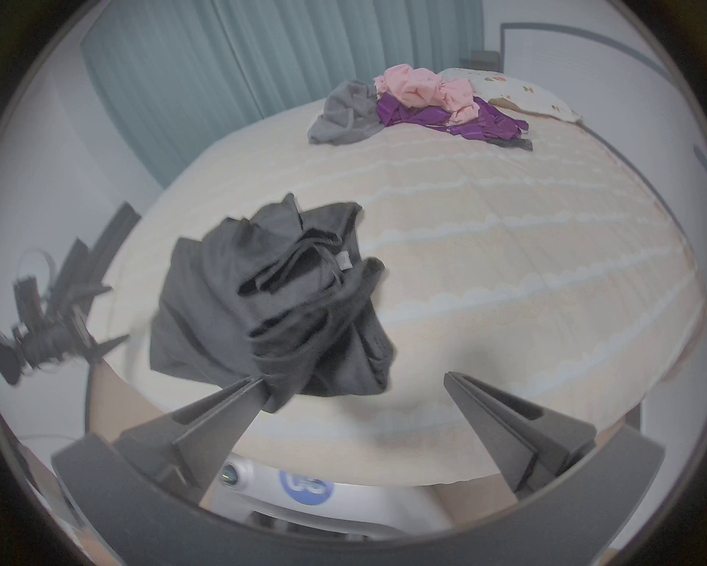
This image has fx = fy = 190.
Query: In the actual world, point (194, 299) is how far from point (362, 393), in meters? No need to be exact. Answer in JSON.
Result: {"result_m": 0.20}
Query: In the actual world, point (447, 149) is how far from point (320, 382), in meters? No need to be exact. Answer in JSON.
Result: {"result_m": 0.37}
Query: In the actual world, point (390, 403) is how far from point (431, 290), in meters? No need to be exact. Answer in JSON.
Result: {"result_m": 0.09}
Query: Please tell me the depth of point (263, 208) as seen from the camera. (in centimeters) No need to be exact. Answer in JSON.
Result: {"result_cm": 25}
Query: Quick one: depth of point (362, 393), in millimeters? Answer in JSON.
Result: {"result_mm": 118}
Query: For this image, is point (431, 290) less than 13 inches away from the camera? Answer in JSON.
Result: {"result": true}
